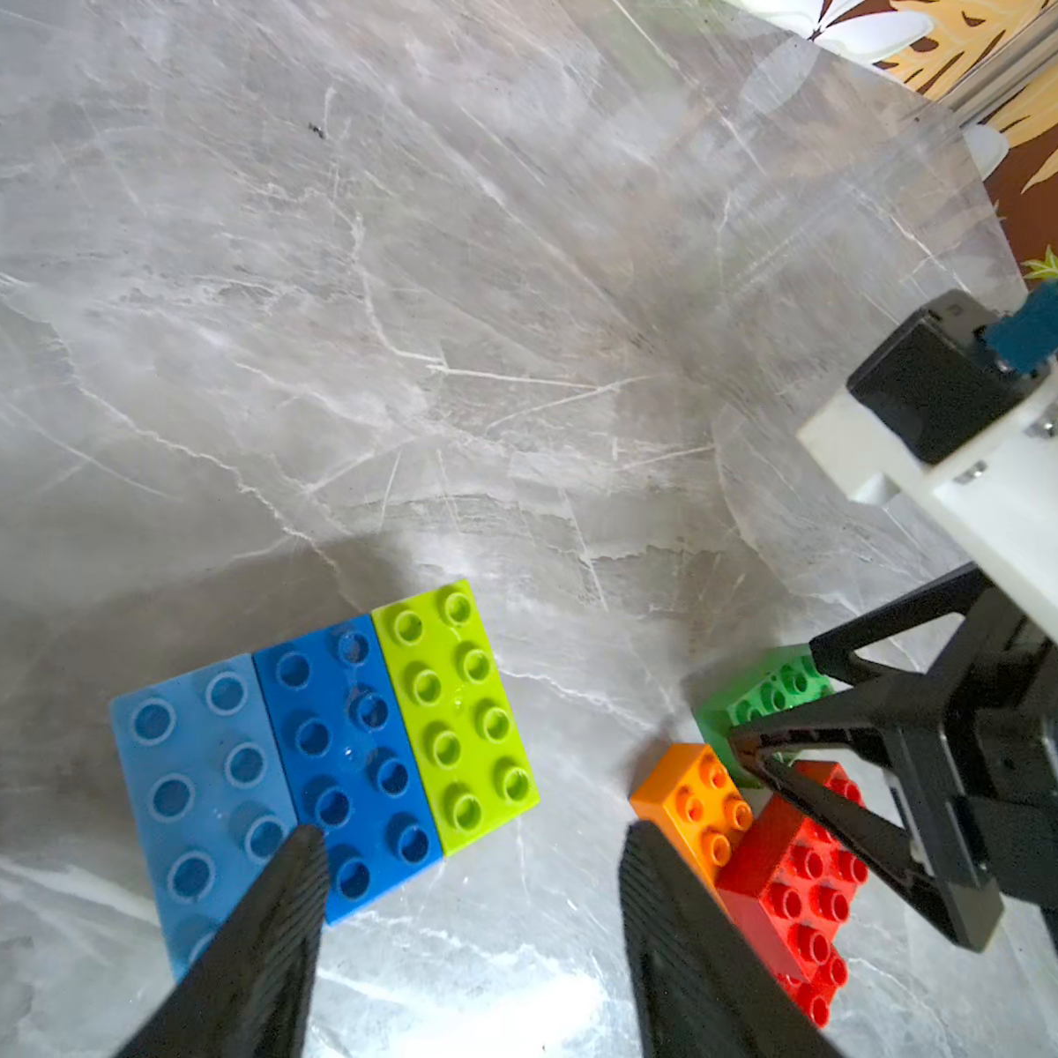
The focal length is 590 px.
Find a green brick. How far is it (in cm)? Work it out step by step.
Pixel: (444, 674)
Edge pixels: (408, 733), (508, 700)
Span in pixels = sqrt((508 - 408)**2 + (733 - 700)**2) = 105 px
True span ~ 3.0 cm
Distance = focal length * true span / span in pixels = 590 * 3.0 / 105 = 16.9 cm
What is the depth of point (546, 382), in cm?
26.5
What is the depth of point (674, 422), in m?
0.294
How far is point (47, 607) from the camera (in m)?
0.164
